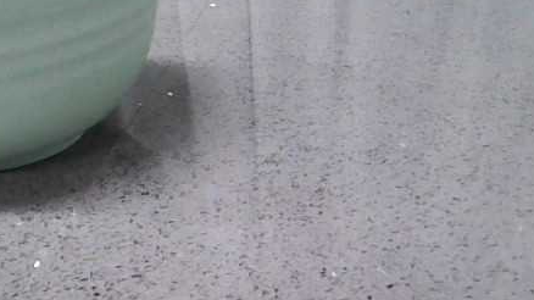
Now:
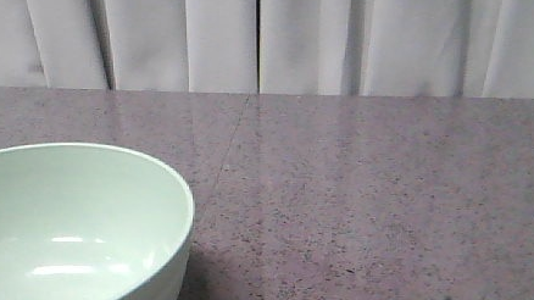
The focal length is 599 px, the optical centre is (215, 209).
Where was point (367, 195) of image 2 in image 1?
[366, 16]
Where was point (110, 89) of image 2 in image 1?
out of view
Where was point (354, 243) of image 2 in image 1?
[351, 48]
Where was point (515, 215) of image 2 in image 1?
[528, 19]
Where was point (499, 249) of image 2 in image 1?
[513, 42]
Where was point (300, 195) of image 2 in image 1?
[292, 20]
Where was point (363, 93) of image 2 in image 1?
out of view
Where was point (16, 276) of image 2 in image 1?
out of view
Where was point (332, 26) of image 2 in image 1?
out of view
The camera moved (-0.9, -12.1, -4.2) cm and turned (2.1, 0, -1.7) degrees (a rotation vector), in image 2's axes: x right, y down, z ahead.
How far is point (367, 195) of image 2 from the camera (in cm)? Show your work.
Same point in image 1: (366, 16)
Lens distortion: small
With the camera's turn undone = (366, 16) rotated by (-2.1, 0, 1.7) degrees = (370, 44)
Parallax in y = 44 - 195 = -151 px
Pixels from centre = 44 - 209 = -165 px
Depth = (focal length × move down - pixels from centre × move ahead) / parallax = (599 × (-12.1) - (-165) × (-4.2)) / (-151) = (-7247.9 - 693) / (-151) = -7940.9 / (-151) = 52.6 cm
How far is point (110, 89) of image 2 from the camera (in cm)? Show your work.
Same point in image 1: out of view, so can't triangulate
Estimated depth ≈ 79.4 cm
